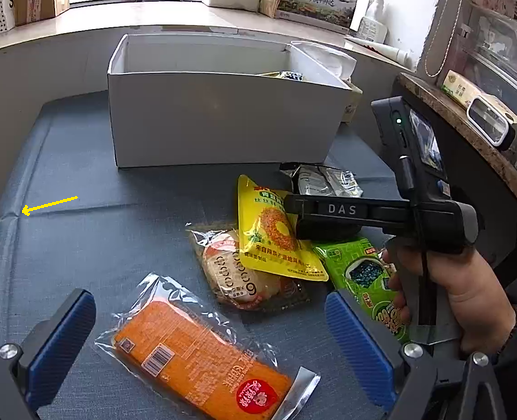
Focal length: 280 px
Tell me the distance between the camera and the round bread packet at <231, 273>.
22.3 centimeters

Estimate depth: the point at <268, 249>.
23.0 centimeters

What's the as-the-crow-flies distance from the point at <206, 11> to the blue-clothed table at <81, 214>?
63.3 centimeters

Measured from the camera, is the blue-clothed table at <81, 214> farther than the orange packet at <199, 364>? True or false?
true

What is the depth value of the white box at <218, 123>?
30.2 centimeters

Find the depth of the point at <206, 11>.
59.0 centimeters

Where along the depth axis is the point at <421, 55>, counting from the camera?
62.0 centimeters

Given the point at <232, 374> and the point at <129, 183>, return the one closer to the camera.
the point at <232, 374>

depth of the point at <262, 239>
23.3 centimeters

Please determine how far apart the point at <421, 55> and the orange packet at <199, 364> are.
88.4 centimeters

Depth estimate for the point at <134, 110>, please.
25.7 centimeters

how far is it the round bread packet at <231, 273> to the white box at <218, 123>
17.1 centimeters

